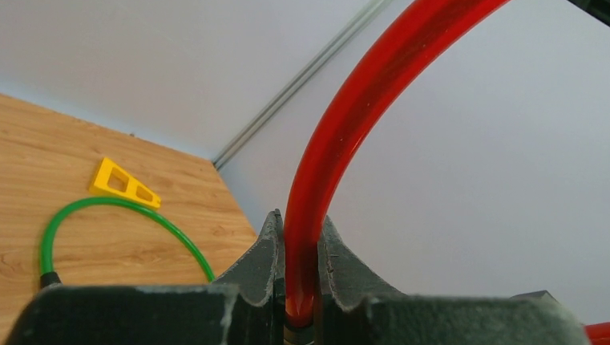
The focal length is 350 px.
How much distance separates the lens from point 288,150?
101.0 centimetres

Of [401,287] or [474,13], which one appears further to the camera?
[401,287]

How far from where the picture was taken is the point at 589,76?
72.0 cm

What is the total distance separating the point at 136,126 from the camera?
81.8 cm

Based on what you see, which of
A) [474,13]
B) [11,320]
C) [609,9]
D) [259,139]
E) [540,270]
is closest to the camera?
[474,13]

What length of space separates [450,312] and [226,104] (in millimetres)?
958

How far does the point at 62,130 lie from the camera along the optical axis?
63.2 centimetres

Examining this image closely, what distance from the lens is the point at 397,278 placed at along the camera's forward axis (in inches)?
31.87

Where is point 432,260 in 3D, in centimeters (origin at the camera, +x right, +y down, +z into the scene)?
(29.0, 20.1, 78.4)

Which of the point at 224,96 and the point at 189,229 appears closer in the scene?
the point at 189,229

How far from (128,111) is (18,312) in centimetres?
50.6

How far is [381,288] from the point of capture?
7.7 centimetres

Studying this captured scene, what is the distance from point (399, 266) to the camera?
81.2 cm

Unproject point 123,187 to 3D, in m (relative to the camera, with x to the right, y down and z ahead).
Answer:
(-0.337, 0.028, 0.641)

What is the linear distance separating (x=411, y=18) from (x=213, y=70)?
825 mm

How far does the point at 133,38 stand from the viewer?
2.194 ft

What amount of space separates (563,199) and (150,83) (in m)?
0.90

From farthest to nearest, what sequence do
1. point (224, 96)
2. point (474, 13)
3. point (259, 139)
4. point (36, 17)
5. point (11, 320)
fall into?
point (259, 139)
point (224, 96)
point (36, 17)
point (11, 320)
point (474, 13)

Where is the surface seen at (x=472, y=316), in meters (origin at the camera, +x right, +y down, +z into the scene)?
(0.016, 0.014, 0.033)

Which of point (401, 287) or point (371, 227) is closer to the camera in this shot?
point (401, 287)

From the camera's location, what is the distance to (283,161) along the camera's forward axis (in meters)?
1.01

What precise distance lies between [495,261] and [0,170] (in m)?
0.89

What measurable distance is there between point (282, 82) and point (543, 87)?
64.5cm
